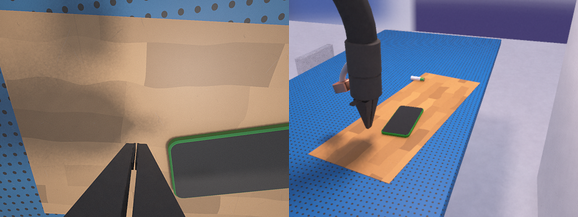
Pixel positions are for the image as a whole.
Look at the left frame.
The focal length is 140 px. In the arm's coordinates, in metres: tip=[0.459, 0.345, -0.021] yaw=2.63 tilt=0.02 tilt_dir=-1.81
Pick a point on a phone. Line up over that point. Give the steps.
Phone: pixel (230, 161)
Spot straight below the gripper: (138, 125)
Gap right in the image ≈ 0.088 m
Gap up in the image ≈ -0.030 m
Image right, in the arm's axes = (cos(yaw), sin(yaw)) = (cos(2.63), sin(2.63)) = (-0.872, 0.490)
Image up, in the arm's axes = (-sin(yaw), cos(yaw)) = (-0.490, -0.872)
Move = gap right * image right + gap up * image up = 0.088 * (-0.872, 0.490) + (-0.030) * (-0.490, -0.872) = (-0.062, 0.069) m
Goal = tip + move = (0.459, 0.345) + (-0.062, 0.069) = (0.397, 0.414) m
Distance to move = sqrt((-0.062)^2 + 0.069^2) = 0.093 m
Lined up before the move (within 0.02 m)? 0.093 >= 0.02, so no
